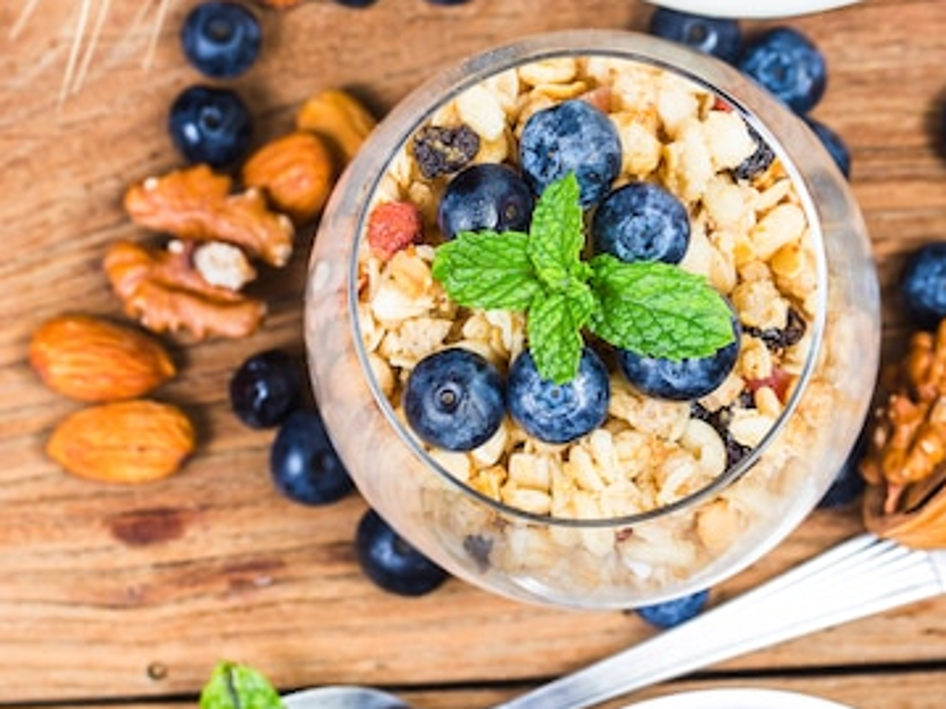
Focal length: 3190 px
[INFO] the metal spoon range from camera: 52.8 centimetres
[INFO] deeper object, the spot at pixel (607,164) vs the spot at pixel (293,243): the spot at pixel (293,243)
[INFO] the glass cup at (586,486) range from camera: 46.0 centimetres
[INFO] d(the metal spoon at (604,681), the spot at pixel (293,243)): 9.1 centimetres
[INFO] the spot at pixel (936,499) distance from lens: 51.5 centimetres
